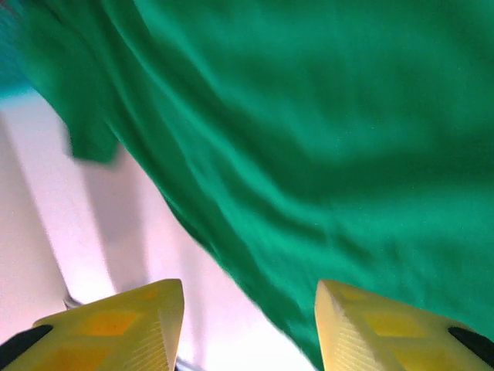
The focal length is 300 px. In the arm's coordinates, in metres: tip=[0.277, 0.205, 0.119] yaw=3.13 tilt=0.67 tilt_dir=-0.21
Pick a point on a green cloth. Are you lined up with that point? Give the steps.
Green cloth: at (312, 135)
Where the gripper would land, going straight down: (363, 196)
Error right in the image ≈ -0.033 m
Error up in the image ≈ 0.031 m
Image right, in the arm's axes = (cos(yaw), sin(yaw)) = (cos(3.13), sin(3.13)) = (-1.000, 0.012)
Image up, in the arm's axes = (-sin(yaw), cos(yaw)) = (-0.012, -1.000)
Move = error right × image right + error up × image up = -0.033 × (-1.000, 0.012) + 0.031 × (-0.012, -1.000) = (0.033, -0.031) m
New position = tip + move = (0.277, 0.205) + (0.033, -0.031) = (0.310, 0.174) m
Length of the move = √(0.033² + (-0.031)²) = 0.045 m
Lined up (within 0.02 m)? 0.045 ≥ 0.02, so no
